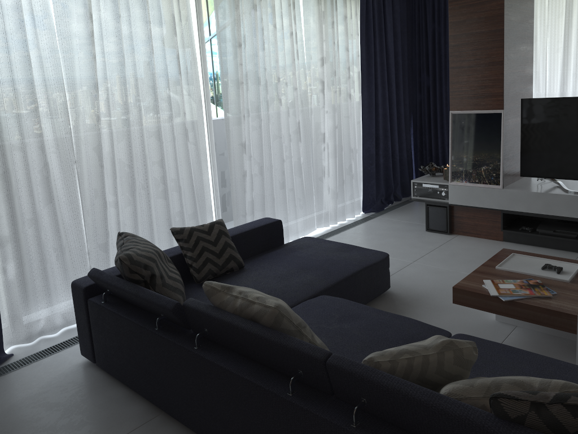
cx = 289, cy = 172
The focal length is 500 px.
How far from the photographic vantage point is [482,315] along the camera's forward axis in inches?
126

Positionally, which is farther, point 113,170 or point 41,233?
point 113,170

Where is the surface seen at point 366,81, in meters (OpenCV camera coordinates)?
(0.89, -1.04, 5.74)

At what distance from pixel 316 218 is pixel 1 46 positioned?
3267 millimetres

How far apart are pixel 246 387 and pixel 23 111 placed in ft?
7.50

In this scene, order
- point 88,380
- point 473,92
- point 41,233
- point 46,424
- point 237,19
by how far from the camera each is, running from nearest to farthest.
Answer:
point 46,424 < point 88,380 < point 41,233 < point 237,19 < point 473,92

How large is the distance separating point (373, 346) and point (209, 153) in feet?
8.09

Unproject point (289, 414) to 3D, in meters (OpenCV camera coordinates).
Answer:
(0.00, 0.85, 1.76)

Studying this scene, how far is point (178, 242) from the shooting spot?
325 centimetres

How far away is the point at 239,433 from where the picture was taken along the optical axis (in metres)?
1.99

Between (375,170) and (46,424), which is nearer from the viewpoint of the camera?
(46,424)

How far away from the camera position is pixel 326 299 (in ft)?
9.49

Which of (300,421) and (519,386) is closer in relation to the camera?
(519,386)

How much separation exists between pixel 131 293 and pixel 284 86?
279 centimetres

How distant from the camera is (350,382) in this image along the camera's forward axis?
163 cm

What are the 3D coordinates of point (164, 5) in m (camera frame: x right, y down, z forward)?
(-0.95, -1.27, 3.80)

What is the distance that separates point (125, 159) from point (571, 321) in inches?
116

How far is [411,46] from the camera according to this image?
6392 millimetres

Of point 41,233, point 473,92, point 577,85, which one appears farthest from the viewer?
point 577,85

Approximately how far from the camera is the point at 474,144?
4.59 meters

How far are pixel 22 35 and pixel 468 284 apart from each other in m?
3.04

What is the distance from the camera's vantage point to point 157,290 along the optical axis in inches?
102

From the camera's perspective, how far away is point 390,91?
6.08m
